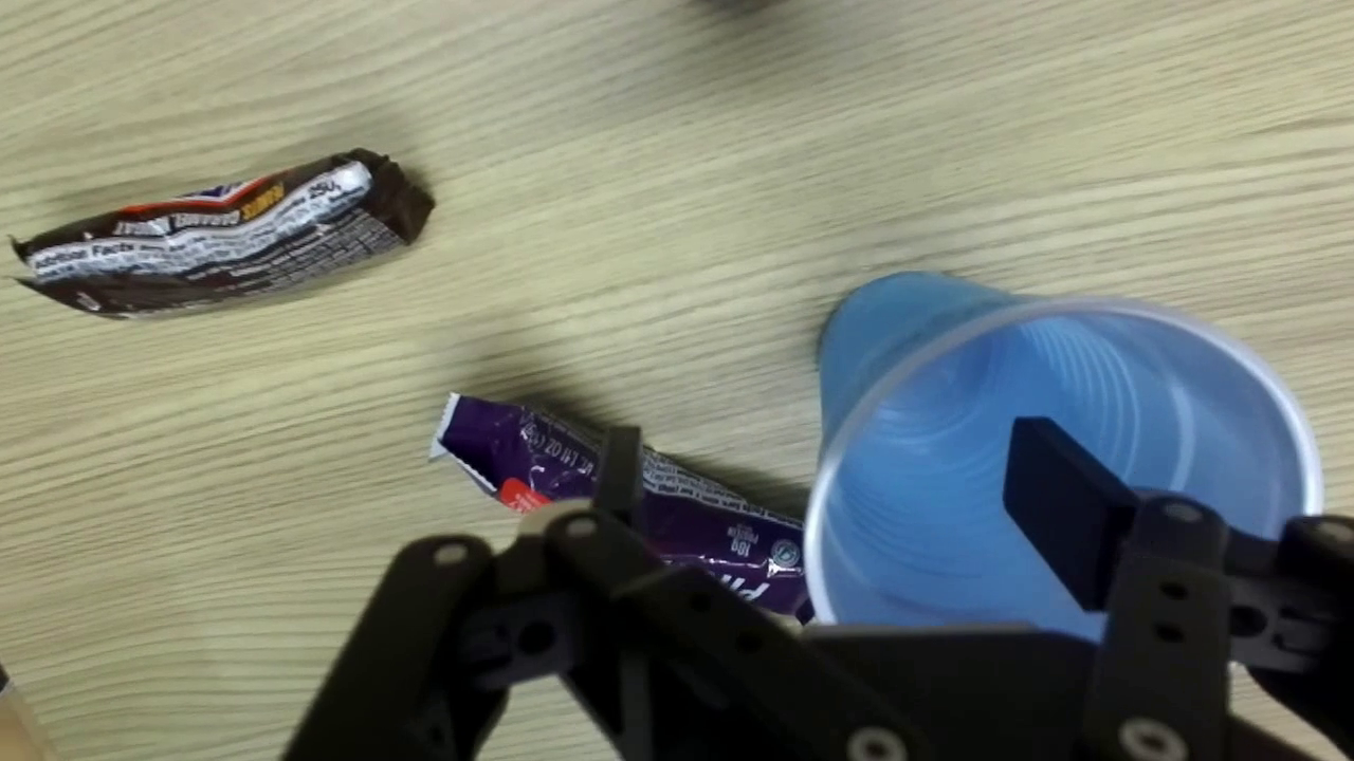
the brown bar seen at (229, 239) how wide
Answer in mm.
About 34 mm across.
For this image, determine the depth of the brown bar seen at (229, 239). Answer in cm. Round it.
That's 23 cm.
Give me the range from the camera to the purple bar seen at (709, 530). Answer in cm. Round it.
Roughly 25 cm.
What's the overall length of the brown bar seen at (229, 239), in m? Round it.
It's about 0.12 m long.
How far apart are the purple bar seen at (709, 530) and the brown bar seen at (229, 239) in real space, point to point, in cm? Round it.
Straight line: 17 cm.
